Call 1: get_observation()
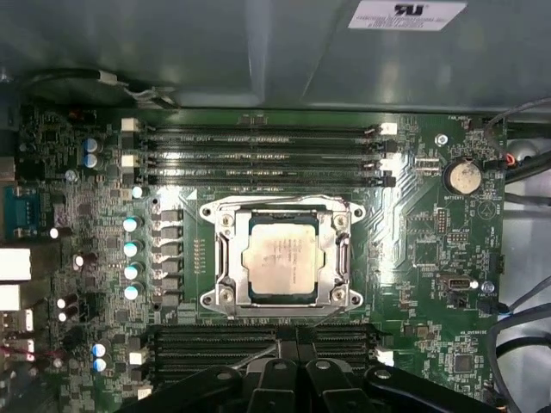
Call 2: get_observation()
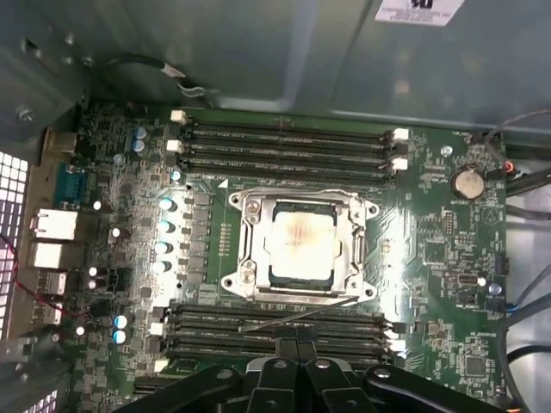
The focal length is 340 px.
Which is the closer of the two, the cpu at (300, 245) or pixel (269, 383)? Pixel (269, 383).
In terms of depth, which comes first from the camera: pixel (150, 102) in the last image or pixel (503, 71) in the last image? Pixel (503, 71) in the last image.
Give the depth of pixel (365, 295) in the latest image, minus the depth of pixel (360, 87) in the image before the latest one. 5.8cm.
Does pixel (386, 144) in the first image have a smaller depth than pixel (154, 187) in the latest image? Yes.
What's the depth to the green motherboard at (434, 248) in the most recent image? 23.7cm.
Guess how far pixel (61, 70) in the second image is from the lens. 17.3cm.
